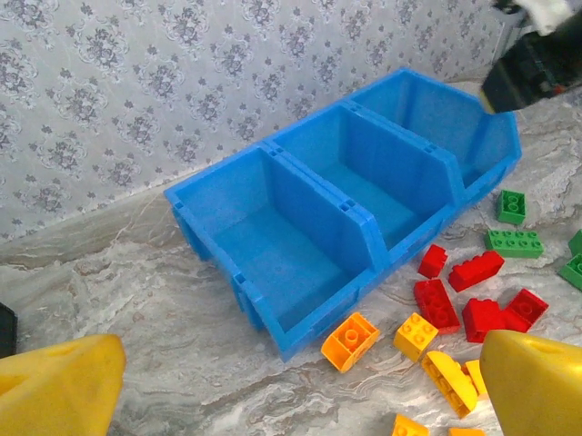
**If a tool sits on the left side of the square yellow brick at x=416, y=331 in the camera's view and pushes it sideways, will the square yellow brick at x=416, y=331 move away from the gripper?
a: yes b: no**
a: yes

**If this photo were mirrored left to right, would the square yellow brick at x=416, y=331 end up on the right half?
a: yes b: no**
b: no

